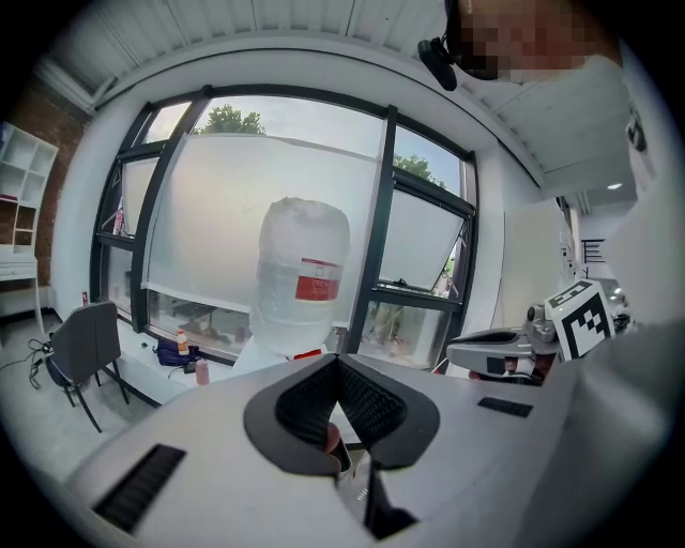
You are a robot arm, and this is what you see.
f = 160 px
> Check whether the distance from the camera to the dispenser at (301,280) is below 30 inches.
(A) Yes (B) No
(A) Yes
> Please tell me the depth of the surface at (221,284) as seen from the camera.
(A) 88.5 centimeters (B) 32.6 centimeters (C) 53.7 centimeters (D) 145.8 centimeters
(A) 88.5 centimeters
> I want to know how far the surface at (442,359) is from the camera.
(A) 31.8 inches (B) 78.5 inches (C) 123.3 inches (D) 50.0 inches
(D) 50.0 inches
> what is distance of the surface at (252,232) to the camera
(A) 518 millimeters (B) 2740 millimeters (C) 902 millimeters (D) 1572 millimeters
(C) 902 millimeters
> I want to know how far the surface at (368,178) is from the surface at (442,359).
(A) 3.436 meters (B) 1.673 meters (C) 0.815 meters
(B) 1.673 meters
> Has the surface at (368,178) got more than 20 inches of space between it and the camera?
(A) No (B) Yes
(B) Yes
